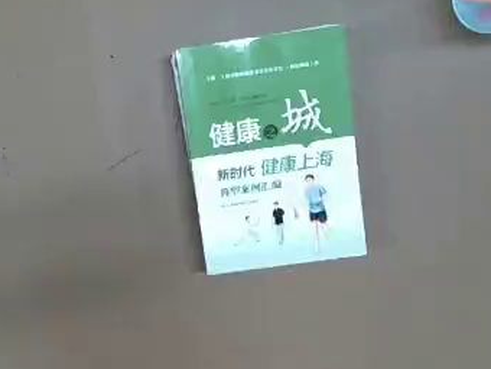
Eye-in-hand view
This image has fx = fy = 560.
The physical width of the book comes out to 17.2 cm.
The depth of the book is 57.4 cm.
